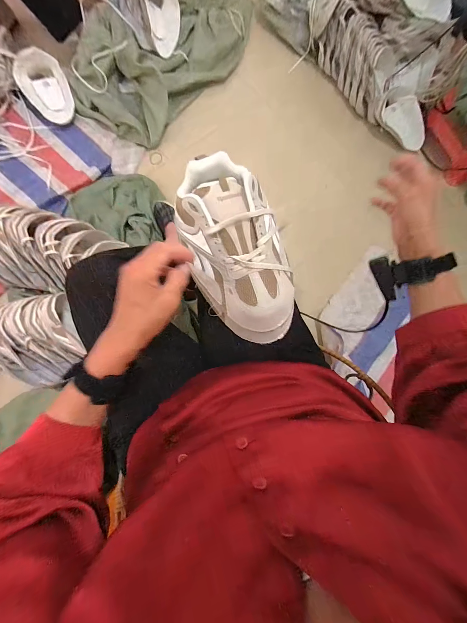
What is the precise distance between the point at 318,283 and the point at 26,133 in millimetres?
1218

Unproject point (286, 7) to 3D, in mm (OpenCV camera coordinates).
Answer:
(231, -1314, 1133)

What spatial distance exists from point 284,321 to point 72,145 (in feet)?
3.59

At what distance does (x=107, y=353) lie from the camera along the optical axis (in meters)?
0.28

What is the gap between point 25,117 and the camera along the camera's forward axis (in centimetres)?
99.0

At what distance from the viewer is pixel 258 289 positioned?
39.3 centimetres

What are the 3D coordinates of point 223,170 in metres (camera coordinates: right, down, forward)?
(-0.016, -0.223, 0.414)

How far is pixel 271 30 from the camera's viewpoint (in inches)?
46.79

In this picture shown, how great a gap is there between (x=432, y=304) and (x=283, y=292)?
213mm

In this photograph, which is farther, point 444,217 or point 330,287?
point 444,217

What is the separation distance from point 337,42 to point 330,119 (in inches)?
20.00

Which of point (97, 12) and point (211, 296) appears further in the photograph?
point (97, 12)

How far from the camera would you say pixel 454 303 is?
361 millimetres

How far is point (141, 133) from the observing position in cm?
97.8

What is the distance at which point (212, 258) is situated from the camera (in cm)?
40.2

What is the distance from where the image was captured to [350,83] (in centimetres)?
107.8

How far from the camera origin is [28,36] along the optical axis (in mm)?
1186

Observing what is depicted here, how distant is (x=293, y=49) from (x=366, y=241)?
984 mm

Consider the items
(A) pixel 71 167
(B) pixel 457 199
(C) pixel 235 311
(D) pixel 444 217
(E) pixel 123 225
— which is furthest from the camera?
(D) pixel 444 217

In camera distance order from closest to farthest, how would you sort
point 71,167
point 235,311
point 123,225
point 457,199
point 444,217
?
point 235,311 → point 123,225 → point 71,167 → point 457,199 → point 444,217

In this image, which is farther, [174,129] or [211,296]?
[174,129]

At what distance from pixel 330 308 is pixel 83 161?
3.377ft

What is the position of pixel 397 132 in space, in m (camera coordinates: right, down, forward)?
(0.635, -0.692, 1.016)
